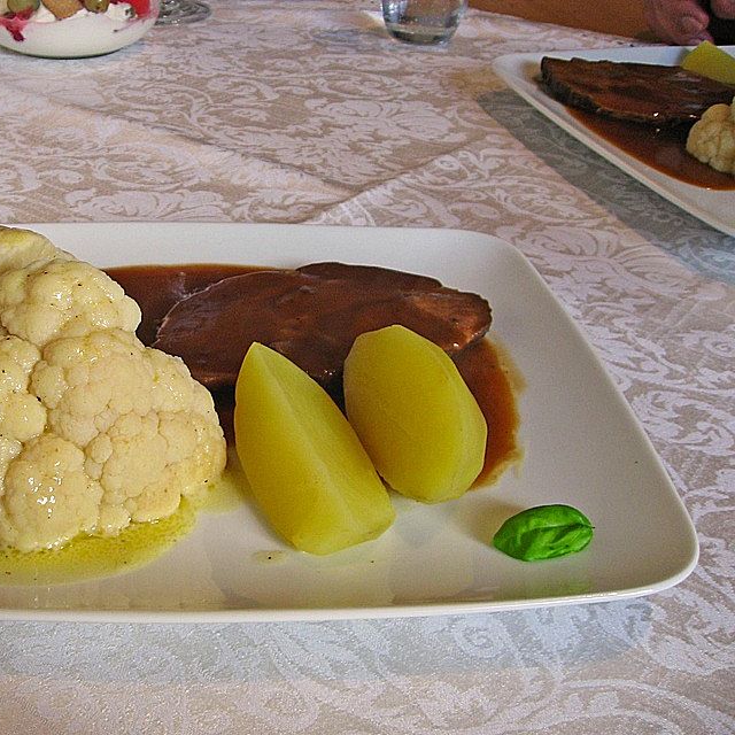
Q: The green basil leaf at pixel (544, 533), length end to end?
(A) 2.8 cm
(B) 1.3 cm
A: A
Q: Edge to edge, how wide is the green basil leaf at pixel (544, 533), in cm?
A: 1.5 cm
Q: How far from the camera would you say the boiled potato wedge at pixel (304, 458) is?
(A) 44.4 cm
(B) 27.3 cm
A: A
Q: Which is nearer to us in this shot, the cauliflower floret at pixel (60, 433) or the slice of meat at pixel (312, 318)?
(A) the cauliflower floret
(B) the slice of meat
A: A
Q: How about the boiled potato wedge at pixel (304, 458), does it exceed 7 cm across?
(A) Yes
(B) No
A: B
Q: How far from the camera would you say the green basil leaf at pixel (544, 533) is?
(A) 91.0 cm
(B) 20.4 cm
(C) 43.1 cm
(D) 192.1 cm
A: C
